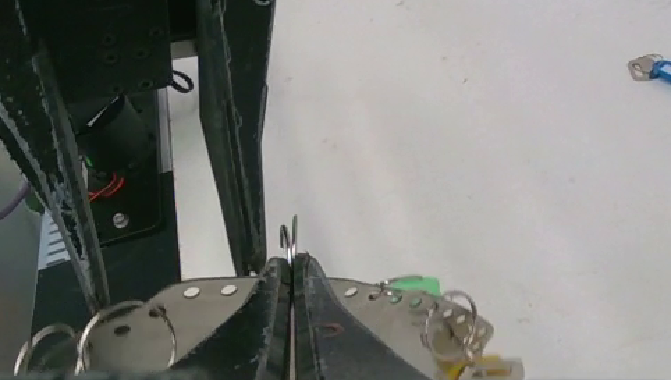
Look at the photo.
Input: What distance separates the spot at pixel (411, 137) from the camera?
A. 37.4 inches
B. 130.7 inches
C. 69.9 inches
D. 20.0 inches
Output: D.
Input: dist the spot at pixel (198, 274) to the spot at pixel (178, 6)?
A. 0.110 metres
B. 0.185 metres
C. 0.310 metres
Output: C.
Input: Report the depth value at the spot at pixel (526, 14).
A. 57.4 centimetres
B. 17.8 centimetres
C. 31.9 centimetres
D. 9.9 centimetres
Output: A.
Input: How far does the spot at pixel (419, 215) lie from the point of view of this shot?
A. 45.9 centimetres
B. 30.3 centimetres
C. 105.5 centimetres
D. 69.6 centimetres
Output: A.
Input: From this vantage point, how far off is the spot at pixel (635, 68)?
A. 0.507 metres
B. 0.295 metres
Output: A.
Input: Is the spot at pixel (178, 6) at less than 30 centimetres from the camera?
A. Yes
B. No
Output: A.
